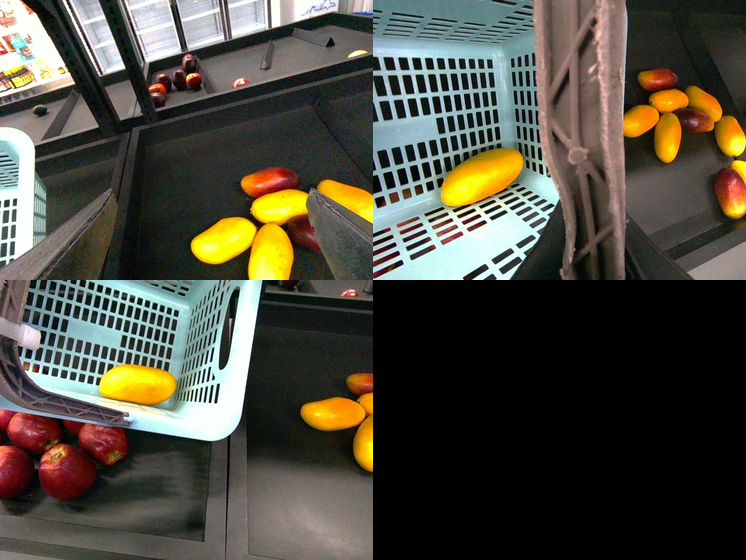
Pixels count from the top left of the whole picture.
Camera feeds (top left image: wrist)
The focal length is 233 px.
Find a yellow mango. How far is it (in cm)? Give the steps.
Position in the image: (224, 240)
Edges: (198, 259), (251, 222)
Size in pixels = sqrt((251 - 198)**2 + (259 - 222)**2) = 65 px
Physical size ~ 11.9 cm
Depth = focal length * physical size / size in pixels = 233 * 11.9 / 65 = 42.7 cm
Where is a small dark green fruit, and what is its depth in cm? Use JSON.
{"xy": [39, 110], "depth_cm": 141.0}
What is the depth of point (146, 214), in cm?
57.4
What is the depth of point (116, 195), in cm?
58.0
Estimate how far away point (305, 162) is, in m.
0.575
